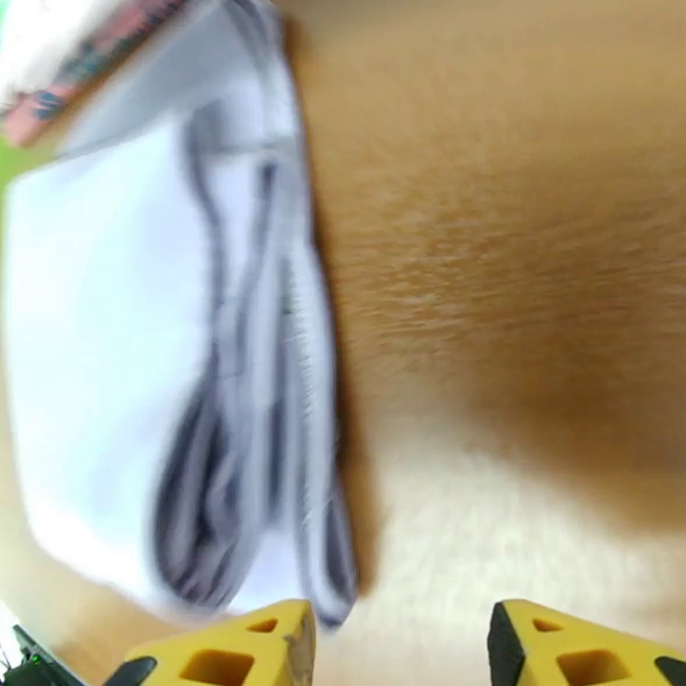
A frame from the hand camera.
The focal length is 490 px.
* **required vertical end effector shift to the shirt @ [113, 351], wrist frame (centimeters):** 0.4 up
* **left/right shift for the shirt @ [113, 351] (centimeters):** 13.6 to the left
